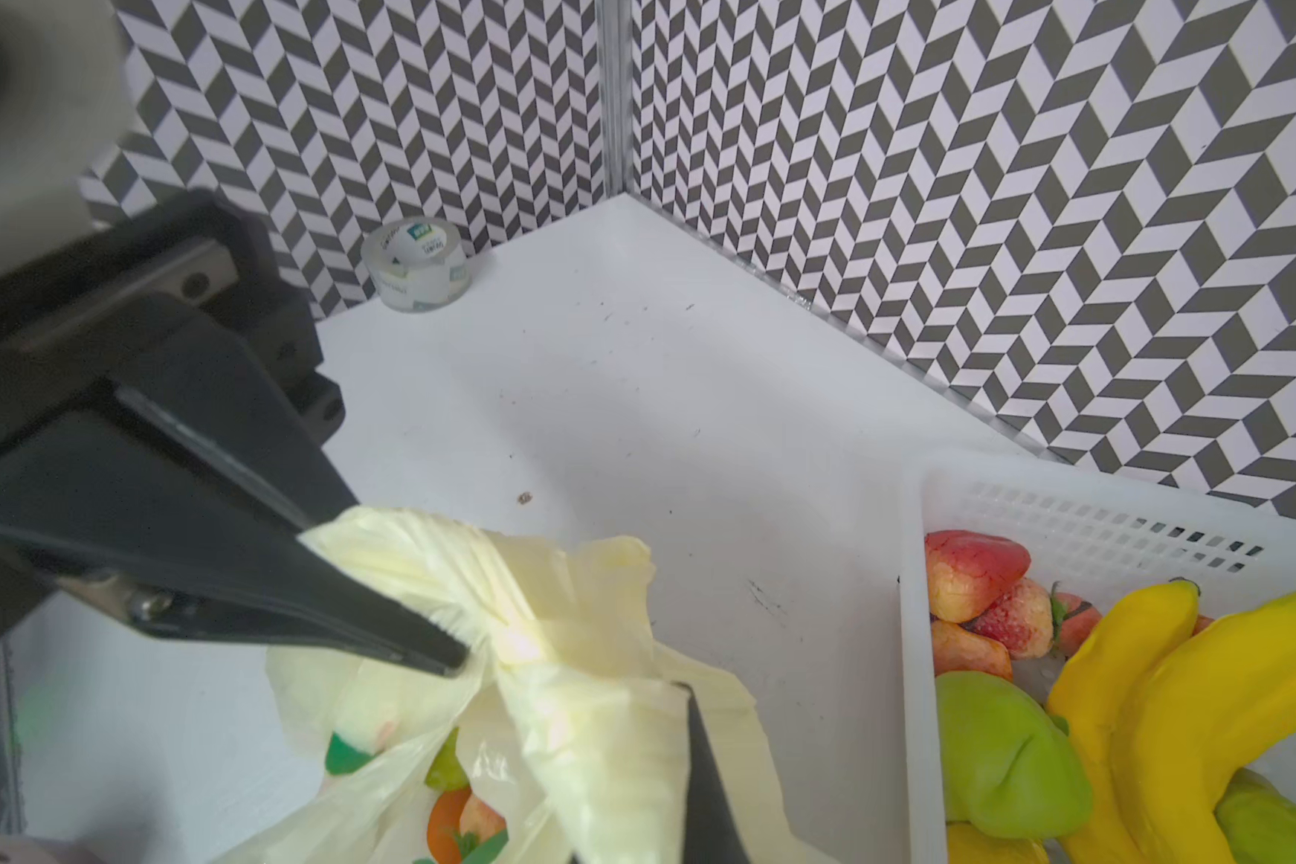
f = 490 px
Operator: Not the length, the width: how wide is the tape roll @ 410,255?
a: 4.7 centimetres
b: 10.2 centimetres
Robot: b
Operator: Of the tape roll @ 410,255 and the white basket, which has the smaller depth?
a: the tape roll
b: the white basket
Robot: b
